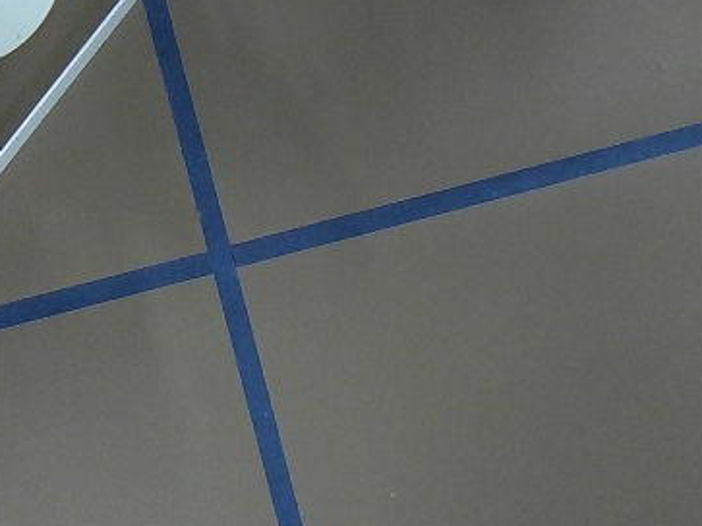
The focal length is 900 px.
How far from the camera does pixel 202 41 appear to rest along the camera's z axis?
382 millimetres

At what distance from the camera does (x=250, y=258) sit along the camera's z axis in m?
0.38

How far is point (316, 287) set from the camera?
0.39 m

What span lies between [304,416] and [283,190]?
97mm

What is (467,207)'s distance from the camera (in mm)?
391

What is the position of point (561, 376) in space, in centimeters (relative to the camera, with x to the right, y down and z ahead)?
(9.0, 4.9, 39.4)

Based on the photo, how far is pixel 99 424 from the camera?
0.38m

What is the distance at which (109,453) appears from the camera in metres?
0.38

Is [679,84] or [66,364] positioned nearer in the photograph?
[66,364]

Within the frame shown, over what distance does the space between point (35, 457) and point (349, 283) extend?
15.1 cm

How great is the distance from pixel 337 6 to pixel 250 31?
39 mm

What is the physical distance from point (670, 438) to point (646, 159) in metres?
0.12

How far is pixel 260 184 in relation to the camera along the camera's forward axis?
0.38 m

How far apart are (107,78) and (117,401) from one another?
5.42 inches

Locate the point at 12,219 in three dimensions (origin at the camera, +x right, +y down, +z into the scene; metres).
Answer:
(-0.143, -0.018, 0.374)

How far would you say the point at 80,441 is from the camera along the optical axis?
0.38 metres

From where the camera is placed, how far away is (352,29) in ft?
1.27

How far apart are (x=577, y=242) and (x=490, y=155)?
53 mm

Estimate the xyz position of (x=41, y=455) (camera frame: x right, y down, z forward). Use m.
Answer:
(-0.130, 0.081, 0.373)
